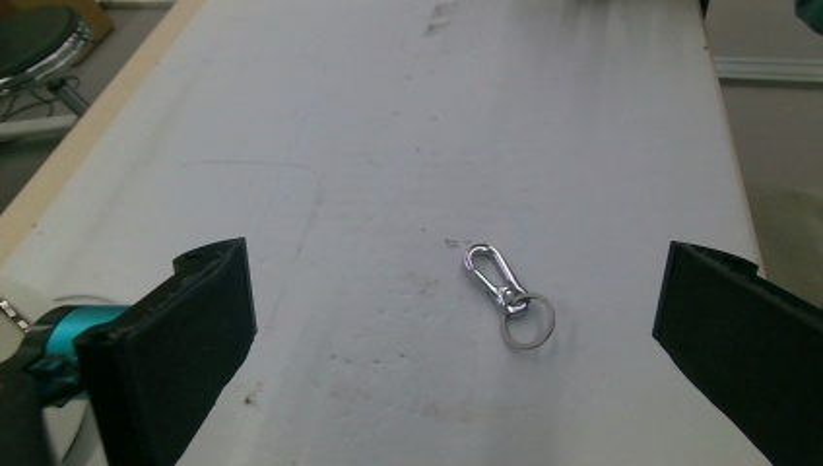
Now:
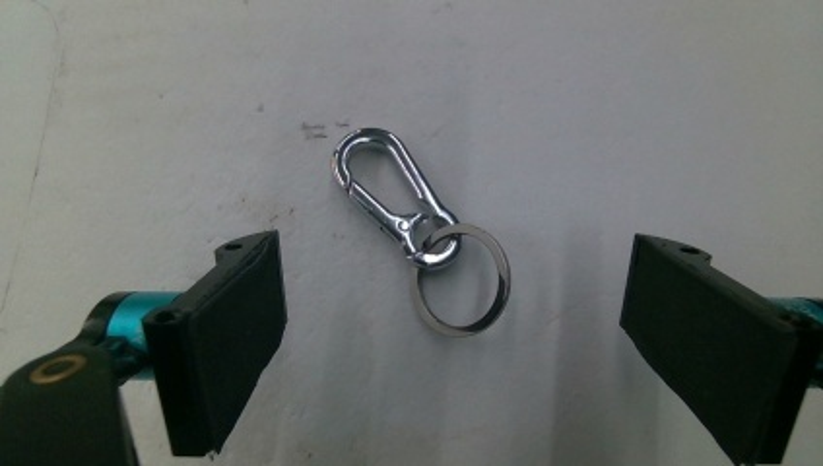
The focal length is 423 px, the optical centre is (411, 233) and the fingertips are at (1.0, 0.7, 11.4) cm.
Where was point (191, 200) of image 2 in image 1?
[381, 272]
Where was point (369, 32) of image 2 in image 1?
[484, 198]
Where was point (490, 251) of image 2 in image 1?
[545, 306]
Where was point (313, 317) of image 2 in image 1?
[445, 337]
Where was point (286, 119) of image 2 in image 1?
[437, 236]
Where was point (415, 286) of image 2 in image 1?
[503, 323]
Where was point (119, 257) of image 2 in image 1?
[339, 296]
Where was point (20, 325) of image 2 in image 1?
[280, 326]
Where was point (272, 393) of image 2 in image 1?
[419, 375]
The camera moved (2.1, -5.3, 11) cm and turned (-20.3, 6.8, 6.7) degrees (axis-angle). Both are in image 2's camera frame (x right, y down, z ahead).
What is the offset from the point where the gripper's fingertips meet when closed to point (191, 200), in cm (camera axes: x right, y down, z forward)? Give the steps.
Match in image 1: (381, 272)
Lens distortion: small
Without the rotation = (381, 272) rotated by (20.3, -6.8, -6.7) degrees = (324, 126)
Shift in x = 324 - 191 = 133 px
Pixels from centre = 324 - 411 = -87 px
Depth = (focal length * move right - pixels from centre * move ahead) / shift = (423 * 2.1 - (-87) * 11) / 133 = (888.3 - (-957)) / 133 = 1845.3 / 133 = 13.9 cm
Right of the camera = (x - centre x) * depth / focal length = (191 - 411) * 13.9 / 423 = -7.2 cm
Down from the camera = (y - centre y) * depth / focal length = (200 - 233) * 13.9 / 423 = -1.1 cm
Offset = (right, down, depth) - fingertips = (-7.2, -1.1, 13.9) - (1.0, 0.7, 11.4) = (-8.2, -1.8, 2.5) cm
Would the fingertips close on that exact spot? no
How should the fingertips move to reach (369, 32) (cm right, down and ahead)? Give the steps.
Match in image 1: (484, 198)
Lens distortion: small
Without the rotation = (484, 198) rotated by (20.3, -6.8, -6.7) degrees = (423, 31)
Shift in x = 423 - 369 = 54 px
Pixels from centre = 423 - 411 = 12 px
Depth = (focal length * move right - pixels from centre * move ahead) / shift = (423 * 2.1 - 12 * 11) / 54 = (888.3 - 132) / 54 = 756.3 / 54 = 14.0 cm
Right of the camera = (x - centre x) * depth / focal length = (369 - 411) * 14.0 / 423 = -1.4 cm
Down from the camera = (y - centre y) * depth / focal length = (32 - 233) * 14.0 / 423 = -6.7 cm
Offset = (right, down, depth) - fingertips = (-1.4, -6.7, 14.0) - (1.0, 0.7, 11.4) = (-2.4, -7.4, 2.6) cm
Would the fingertips close on that exact spot? no
